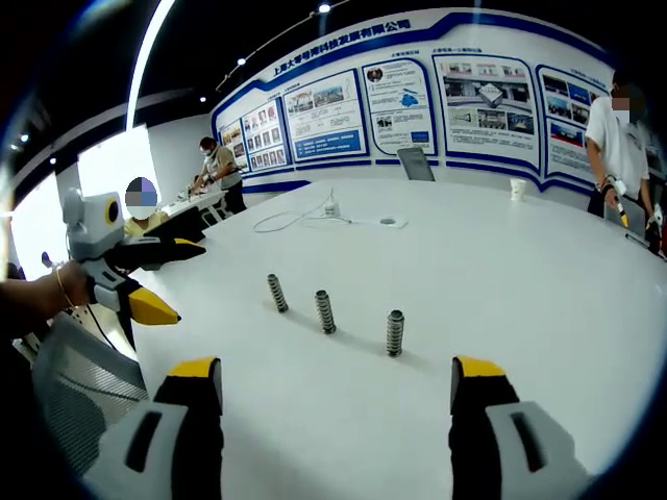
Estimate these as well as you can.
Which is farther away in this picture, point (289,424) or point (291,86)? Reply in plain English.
Probably point (291,86).
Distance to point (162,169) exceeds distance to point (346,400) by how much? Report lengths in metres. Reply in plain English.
Just about 2.891 meters.
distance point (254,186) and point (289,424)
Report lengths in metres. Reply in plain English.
I'd say 4.184 meters.
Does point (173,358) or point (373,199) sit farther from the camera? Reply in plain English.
Point (373,199) is further away.
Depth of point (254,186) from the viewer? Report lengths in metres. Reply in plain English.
Looks like 3.764 meters.
